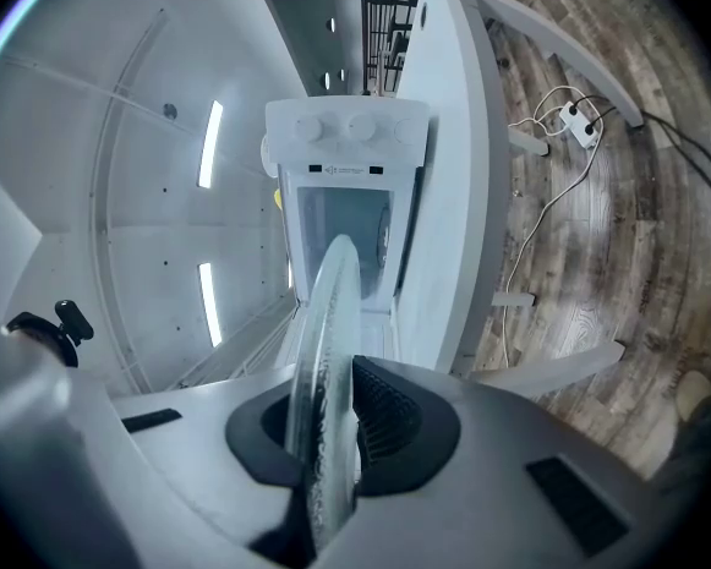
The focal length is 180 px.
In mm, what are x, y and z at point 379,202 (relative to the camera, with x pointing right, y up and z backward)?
(75, 247, -523)

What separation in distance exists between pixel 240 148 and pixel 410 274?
13.976ft

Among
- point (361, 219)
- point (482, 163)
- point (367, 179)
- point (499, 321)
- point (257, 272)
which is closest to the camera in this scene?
point (482, 163)

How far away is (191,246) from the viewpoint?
230.1cm

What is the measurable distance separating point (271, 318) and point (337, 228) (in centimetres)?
448.6

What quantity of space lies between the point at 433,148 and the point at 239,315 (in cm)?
449.7

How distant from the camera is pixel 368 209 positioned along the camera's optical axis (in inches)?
21.50

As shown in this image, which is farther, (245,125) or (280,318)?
(280,318)

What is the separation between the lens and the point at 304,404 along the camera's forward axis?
0.070 metres

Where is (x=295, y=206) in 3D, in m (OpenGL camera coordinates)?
(-0.110, 0.144, -0.311)

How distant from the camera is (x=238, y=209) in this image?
324.1 cm

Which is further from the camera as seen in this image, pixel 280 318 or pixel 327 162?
pixel 280 318

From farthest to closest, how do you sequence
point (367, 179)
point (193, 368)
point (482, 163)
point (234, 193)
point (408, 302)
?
point (234, 193) → point (193, 368) → point (408, 302) → point (367, 179) → point (482, 163)

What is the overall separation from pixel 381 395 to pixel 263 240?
16.280 ft

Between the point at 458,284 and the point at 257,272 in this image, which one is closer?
the point at 458,284

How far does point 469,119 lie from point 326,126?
182 millimetres

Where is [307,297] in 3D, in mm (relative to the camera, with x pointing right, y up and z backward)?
(-118, -34, -448)

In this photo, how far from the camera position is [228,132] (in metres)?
2.258

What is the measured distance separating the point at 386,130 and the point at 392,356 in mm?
400

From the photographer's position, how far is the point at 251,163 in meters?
3.187

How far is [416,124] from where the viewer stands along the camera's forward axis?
7.55 inches

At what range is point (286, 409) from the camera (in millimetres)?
67

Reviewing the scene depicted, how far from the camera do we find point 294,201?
1.000 feet
